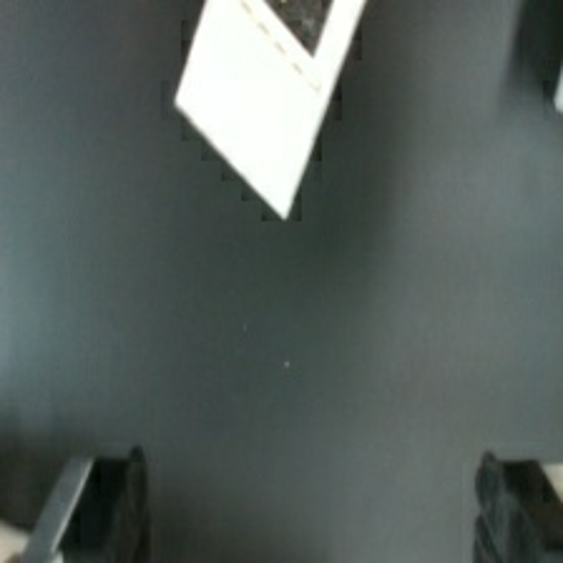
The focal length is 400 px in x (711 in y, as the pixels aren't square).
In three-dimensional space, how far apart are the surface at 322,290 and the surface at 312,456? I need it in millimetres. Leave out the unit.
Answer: 36
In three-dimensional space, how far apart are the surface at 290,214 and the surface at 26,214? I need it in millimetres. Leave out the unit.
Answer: 83
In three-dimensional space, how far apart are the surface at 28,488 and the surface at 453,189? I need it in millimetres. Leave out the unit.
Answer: 157
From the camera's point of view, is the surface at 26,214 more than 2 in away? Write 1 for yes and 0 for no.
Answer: 1
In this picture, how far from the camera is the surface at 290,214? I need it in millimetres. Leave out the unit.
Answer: 130
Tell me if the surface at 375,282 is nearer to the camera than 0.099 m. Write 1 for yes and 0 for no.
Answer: 0
